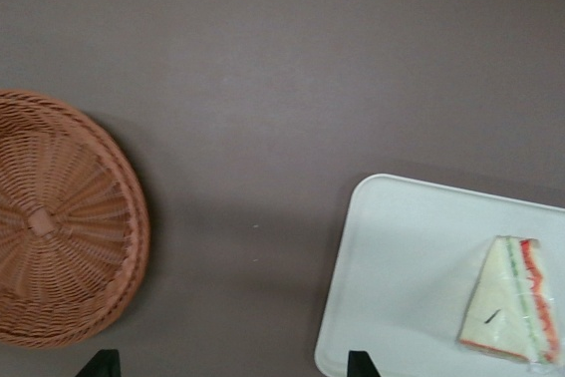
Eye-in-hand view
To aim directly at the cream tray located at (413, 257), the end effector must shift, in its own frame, down.
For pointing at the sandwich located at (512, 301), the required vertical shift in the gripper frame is down.
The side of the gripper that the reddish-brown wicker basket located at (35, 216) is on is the left.
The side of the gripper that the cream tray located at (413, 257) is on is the right.
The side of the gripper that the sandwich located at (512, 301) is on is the right.
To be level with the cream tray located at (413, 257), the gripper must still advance 30.0 centimetres.
